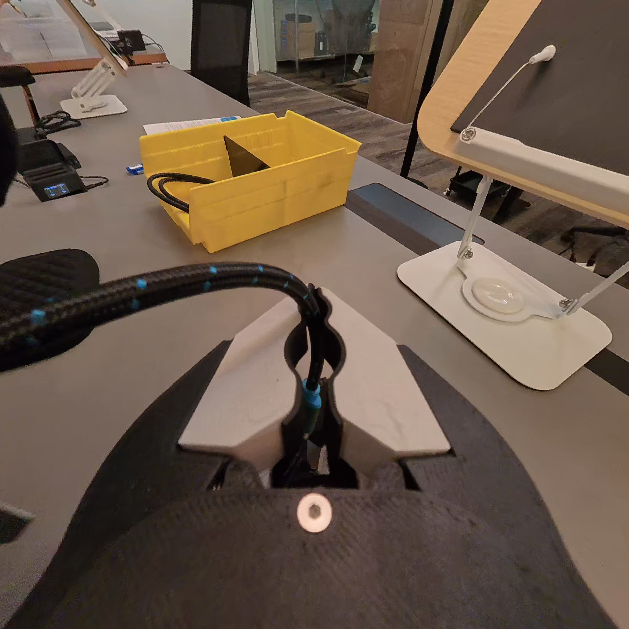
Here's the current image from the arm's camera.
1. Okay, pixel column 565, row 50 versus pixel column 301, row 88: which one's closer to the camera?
Pixel column 565, row 50
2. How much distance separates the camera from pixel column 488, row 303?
35.5 cm
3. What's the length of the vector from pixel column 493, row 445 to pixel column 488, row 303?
34.3 cm
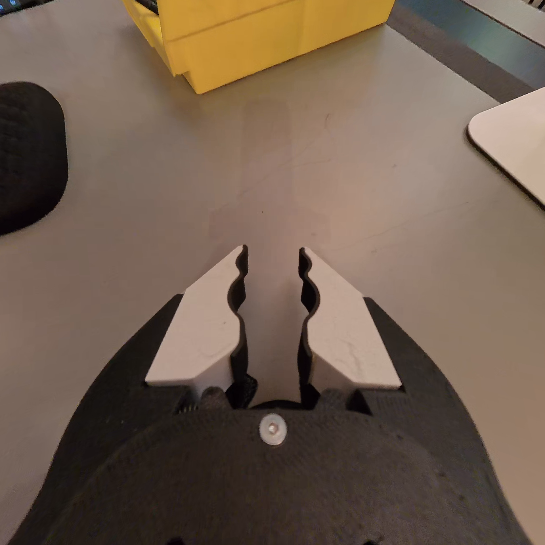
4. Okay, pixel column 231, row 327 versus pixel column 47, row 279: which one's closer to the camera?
Pixel column 231, row 327
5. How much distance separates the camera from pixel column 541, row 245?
18.1 cm
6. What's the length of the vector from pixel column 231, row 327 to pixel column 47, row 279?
19.3 cm
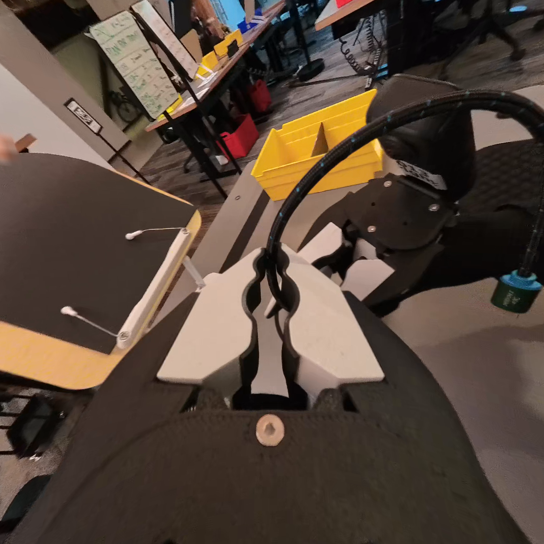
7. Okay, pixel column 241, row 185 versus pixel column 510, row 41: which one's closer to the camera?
Pixel column 241, row 185
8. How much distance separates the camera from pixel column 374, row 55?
242.4 cm
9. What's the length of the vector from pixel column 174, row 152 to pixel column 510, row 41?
422.0 cm
